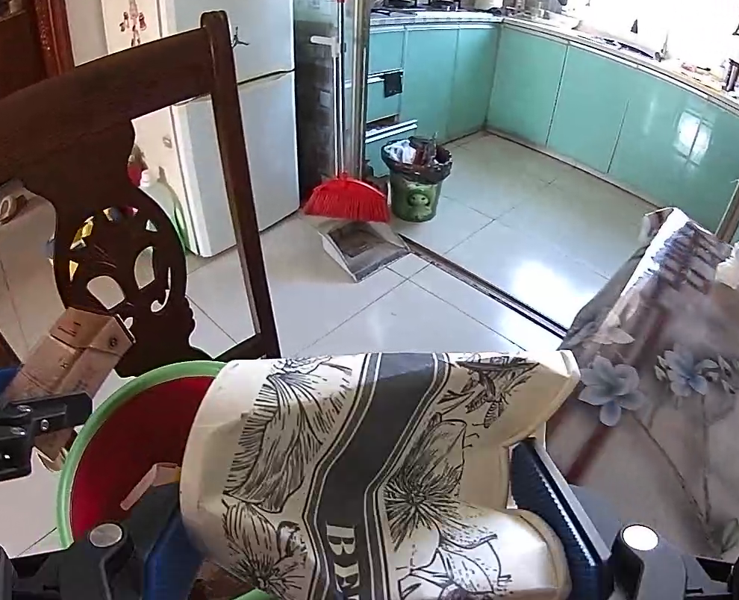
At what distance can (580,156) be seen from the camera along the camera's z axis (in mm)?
2373

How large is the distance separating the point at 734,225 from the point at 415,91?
1.607 m

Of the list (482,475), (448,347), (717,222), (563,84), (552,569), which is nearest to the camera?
(552,569)

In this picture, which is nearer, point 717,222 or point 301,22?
point 301,22

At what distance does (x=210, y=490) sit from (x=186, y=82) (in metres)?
0.503

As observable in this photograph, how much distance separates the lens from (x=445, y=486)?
9.2 cm

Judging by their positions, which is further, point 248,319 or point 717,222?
point 717,222

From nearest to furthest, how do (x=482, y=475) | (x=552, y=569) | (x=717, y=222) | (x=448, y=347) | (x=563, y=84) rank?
(x=552, y=569), (x=482, y=475), (x=448, y=347), (x=717, y=222), (x=563, y=84)

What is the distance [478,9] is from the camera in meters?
2.282

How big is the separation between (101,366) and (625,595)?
0.250 metres

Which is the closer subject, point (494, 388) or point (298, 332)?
point (494, 388)

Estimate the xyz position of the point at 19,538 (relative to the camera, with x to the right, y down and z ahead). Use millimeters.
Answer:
(-909, 594, 802)

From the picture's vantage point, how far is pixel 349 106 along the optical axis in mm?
1496

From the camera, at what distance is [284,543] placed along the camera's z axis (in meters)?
0.077

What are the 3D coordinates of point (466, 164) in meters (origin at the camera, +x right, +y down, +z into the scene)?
(0.509, -0.722, 2.329)

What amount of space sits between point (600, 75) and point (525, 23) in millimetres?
517

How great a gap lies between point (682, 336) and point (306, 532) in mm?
410

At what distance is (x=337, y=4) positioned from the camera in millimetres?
1284

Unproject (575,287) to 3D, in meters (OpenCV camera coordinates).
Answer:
(0.769, -0.054, 1.595)

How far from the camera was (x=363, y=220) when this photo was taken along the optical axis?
165.8 centimetres

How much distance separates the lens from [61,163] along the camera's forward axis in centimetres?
38.2

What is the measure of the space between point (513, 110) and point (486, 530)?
111.83 inches

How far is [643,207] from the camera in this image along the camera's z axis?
84.93 inches
